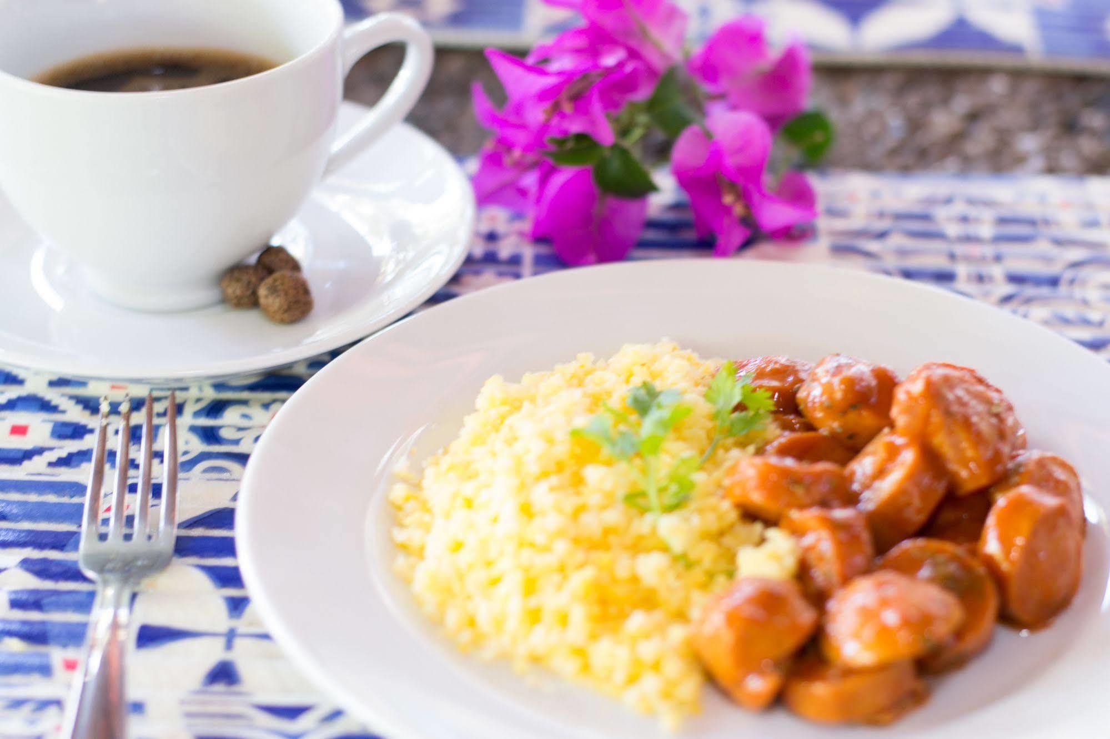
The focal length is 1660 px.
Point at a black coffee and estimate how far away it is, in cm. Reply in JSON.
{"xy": [154, 69], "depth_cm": 47.0}
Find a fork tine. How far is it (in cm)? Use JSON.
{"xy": [95, 478], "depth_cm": 40.3}
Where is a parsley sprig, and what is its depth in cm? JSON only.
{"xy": [662, 421], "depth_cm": 38.2}
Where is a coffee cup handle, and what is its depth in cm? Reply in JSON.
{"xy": [396, 89], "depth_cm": 50.4}
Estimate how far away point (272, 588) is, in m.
0.356
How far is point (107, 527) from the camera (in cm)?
39.9
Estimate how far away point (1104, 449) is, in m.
0.410
